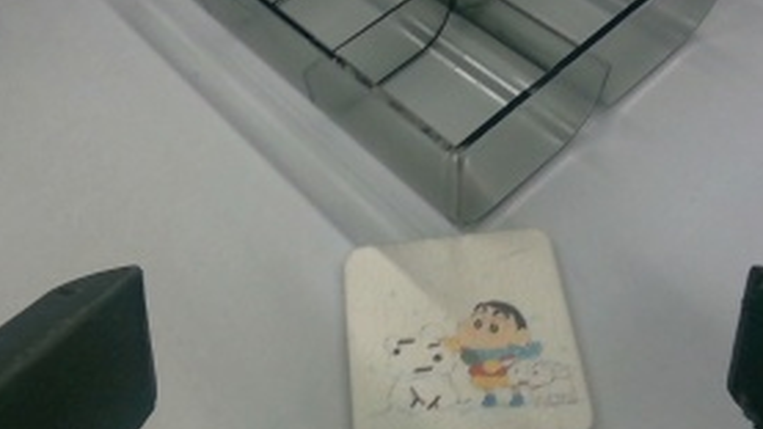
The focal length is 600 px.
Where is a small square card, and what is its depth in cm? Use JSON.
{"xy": [464, 353], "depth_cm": 15.6}
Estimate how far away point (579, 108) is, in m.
0.168
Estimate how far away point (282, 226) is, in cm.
18.1
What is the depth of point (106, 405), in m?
0.074
